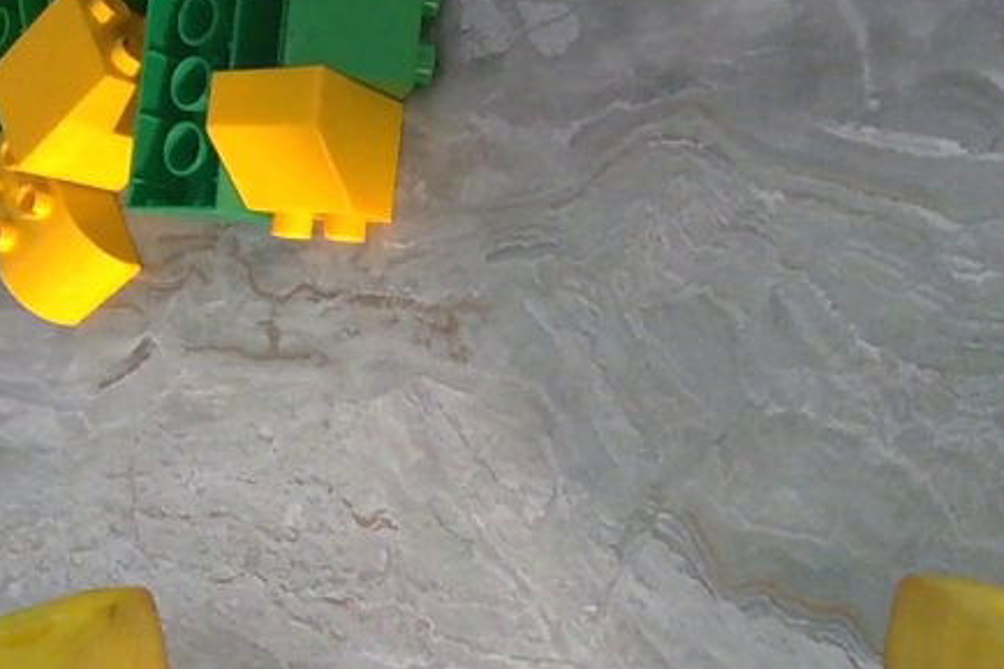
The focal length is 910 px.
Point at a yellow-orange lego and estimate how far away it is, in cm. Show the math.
Position in the image: (306, 137)
Endpoints: (214, 145), (396, 160)
Apparent span = √((396 − 214)² + (160 − 145)²) = 183 px
True span ≈ 4.1 cm
Depth = focal length × true span / apparent span = 910 × 4.1 / 183 = 20.4 cm
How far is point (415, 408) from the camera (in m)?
0.208
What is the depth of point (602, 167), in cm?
19.2
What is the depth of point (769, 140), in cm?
17.7
